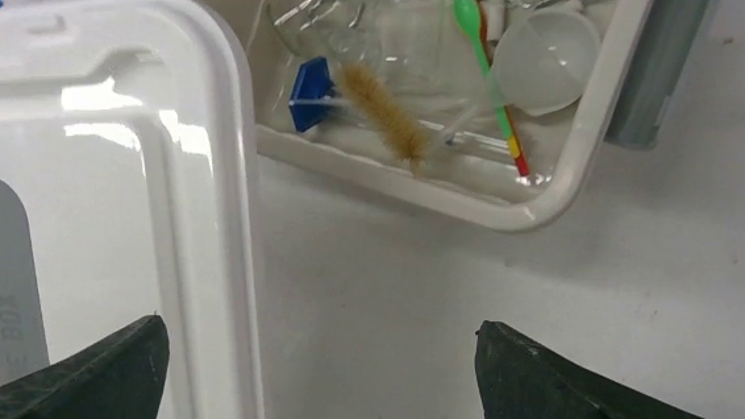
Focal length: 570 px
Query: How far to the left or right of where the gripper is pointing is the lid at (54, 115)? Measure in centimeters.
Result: 9.9 left
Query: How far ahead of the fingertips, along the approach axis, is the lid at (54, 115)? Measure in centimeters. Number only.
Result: 9.4
